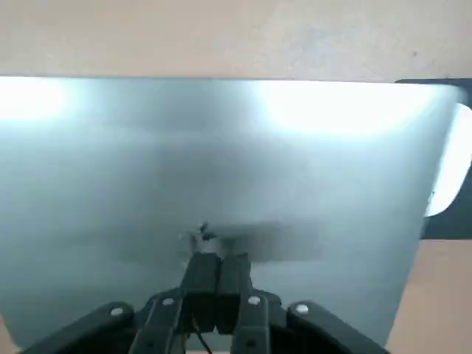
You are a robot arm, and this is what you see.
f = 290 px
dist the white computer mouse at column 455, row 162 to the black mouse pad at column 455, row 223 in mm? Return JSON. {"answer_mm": 84}
